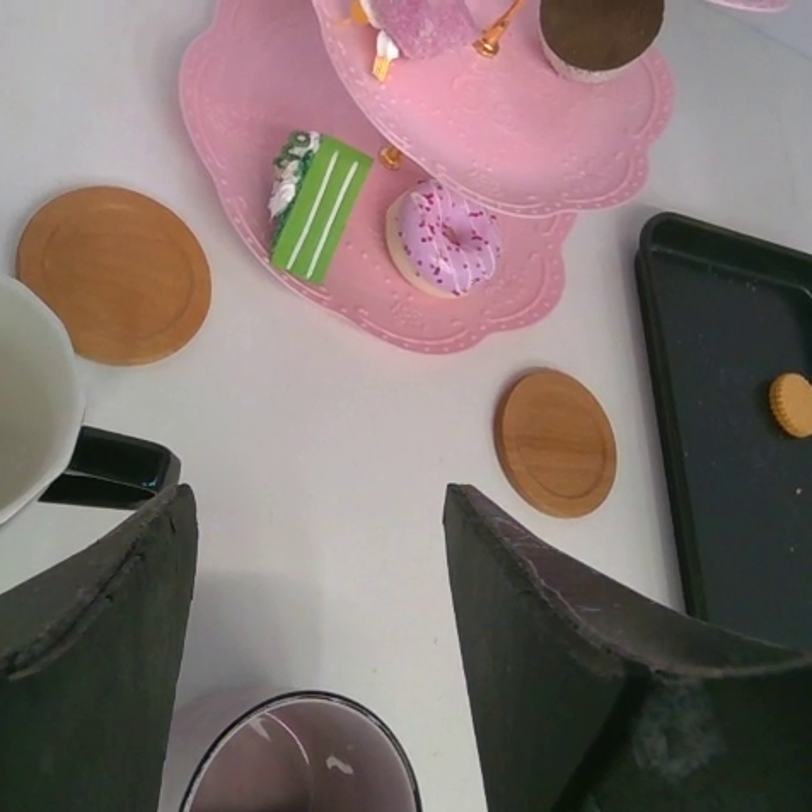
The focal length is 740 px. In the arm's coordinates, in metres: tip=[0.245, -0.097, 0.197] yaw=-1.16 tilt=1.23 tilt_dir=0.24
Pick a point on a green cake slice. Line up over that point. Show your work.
Green cake slice: pixel (336, 169)
Where the gripper would land: (131, 579)
Offset right in the picture ≈ 0.076 m
Offset up in the picture ≈ 0.199 m
Picture right, in the arm's axes = (cos(yaw), sin(yaw)) = (cos(-1.16), sin(-1.16)) = (0.399, -0.917)
Picture up, in the arm's axes = (-sin(yaw), cos(yaw)) = (0.917, 0.399)
Move = offset right * picture right + offset up * picture up = 0.076 * (0.399, -0.917) + 0.199 * (0.917, 0.399) = (0.213, 0.010) m
Target = tip + move = (0.245, -0.097) + (0.213, 0.010) = (0.458, -0.087) m
Length of the move = sqrt(0.213^2 + 0.010^2) = 0.213 m
Lined up to begin with (within 0.02 m)? 0.213 >= 0.02, so no
